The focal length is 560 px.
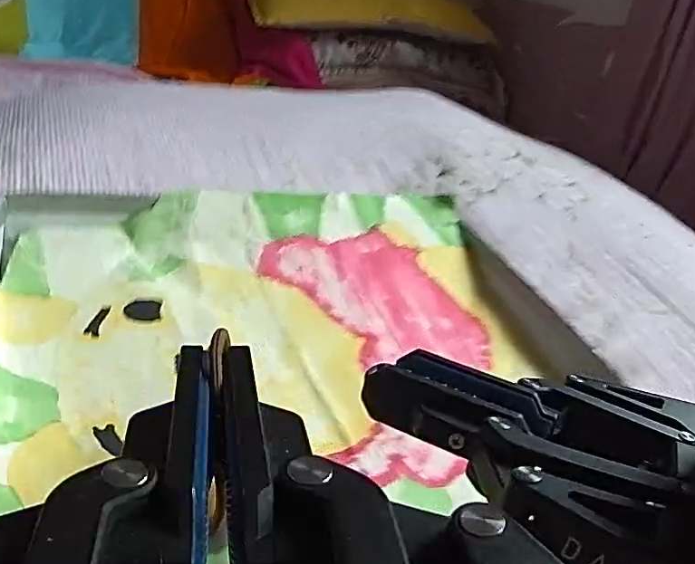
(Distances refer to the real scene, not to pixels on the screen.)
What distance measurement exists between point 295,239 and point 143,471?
299 millimetres

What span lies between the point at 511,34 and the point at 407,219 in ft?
4.24

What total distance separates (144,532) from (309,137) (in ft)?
1.57

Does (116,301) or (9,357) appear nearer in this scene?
(9,357)

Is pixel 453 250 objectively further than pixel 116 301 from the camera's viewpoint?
Yes

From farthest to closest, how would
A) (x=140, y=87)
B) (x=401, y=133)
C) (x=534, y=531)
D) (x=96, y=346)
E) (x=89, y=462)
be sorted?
(x=401, y=133) > (x=140, y=87) > (x=96, y=346) > (x=89, y=462) > (x=534, y=531)

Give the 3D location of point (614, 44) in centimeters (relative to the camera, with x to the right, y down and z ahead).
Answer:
(67.8, -53.1, 115.2)

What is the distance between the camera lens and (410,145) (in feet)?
1.87

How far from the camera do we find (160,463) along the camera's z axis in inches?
3.33

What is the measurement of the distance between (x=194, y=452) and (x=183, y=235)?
26.2 cm

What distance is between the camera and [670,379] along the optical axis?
37.4cm

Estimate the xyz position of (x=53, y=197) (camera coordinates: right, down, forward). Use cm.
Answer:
(-16.9, -4.7, 28.8)

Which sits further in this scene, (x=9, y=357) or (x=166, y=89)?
(x=166, y=89)

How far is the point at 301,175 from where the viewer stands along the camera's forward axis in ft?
1.56

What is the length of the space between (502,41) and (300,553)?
165.8 cm

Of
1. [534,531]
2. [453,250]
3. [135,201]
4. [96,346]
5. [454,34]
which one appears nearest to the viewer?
[534,531]

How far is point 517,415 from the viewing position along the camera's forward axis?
172 millimetres

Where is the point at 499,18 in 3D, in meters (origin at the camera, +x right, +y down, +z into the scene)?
(0.489, -0.750, 1.487)

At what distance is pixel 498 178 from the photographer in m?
0.56

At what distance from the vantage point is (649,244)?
0.53 metres

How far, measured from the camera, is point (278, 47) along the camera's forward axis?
3.812 ft

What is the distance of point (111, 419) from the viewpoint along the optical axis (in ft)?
0.74

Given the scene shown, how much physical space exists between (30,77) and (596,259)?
90.6cm
